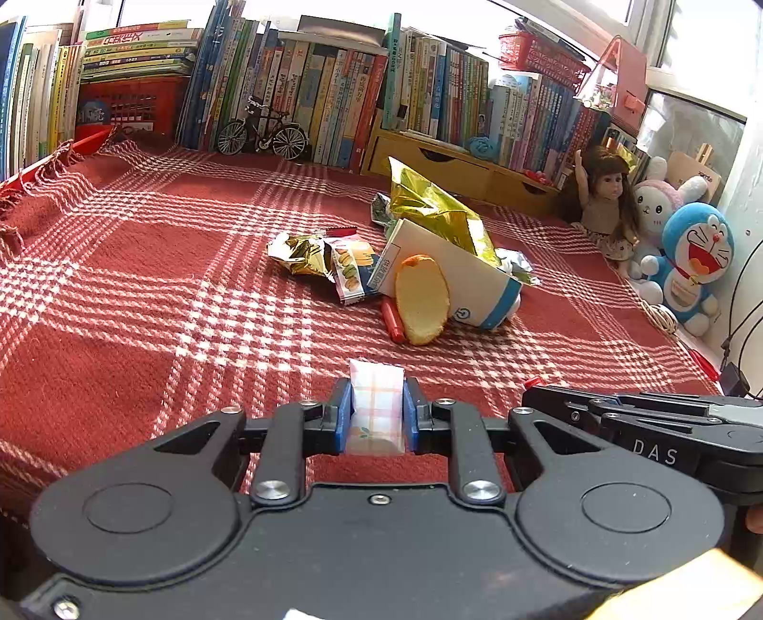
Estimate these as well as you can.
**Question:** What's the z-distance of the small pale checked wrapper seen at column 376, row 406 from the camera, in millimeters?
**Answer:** 139

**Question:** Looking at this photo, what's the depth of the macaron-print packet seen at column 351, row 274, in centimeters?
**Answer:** 28.0

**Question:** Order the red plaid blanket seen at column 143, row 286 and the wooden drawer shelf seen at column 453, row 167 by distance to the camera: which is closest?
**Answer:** red plaid blanket

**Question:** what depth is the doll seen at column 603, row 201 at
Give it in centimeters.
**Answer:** 62.3

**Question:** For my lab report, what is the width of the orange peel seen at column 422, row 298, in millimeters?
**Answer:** 42

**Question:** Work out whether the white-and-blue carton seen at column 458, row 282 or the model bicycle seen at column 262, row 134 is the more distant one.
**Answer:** model bicycle

